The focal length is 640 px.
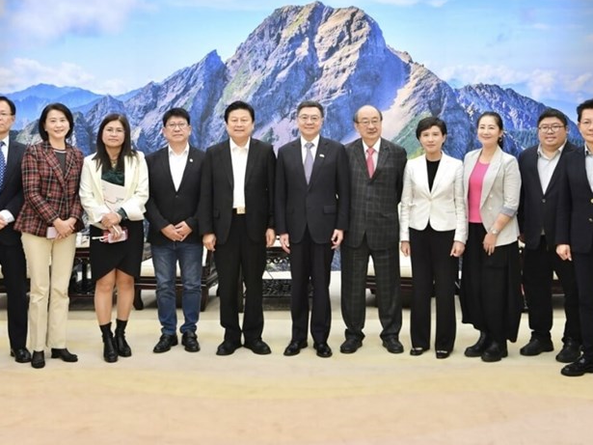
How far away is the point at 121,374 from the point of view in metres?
3.53

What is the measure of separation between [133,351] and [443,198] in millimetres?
2115

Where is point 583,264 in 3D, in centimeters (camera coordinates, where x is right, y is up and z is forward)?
(154, -23, 354)

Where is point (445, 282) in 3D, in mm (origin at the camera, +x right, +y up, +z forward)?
(894, -358, 3921)

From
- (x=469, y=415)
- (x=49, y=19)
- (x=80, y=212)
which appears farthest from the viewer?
(x=49, y=19)

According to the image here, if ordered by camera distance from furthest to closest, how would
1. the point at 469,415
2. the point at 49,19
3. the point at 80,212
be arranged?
the point at 49,19
the point at 80,212
the point at 469,415

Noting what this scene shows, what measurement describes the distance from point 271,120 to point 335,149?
4.65 meters

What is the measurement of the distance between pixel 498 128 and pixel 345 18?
4.79m

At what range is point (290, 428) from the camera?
2.80m

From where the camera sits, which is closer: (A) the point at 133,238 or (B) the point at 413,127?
(A) the point at 133,238

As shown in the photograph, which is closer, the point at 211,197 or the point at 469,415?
the point at 469,415

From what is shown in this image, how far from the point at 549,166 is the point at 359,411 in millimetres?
1949

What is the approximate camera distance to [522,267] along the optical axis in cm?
443

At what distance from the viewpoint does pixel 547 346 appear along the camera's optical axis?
13.4ft

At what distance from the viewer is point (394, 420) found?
2.91m

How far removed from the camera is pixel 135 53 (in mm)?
7969

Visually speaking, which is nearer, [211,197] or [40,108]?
[211,197]

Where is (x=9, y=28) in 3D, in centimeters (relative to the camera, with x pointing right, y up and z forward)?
(-349, 236, 765)

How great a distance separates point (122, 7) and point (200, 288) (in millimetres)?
5141

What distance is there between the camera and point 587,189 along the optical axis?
3.48 meters

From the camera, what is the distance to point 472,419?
115 inches

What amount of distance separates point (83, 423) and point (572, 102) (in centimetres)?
709

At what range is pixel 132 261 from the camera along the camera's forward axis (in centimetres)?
378
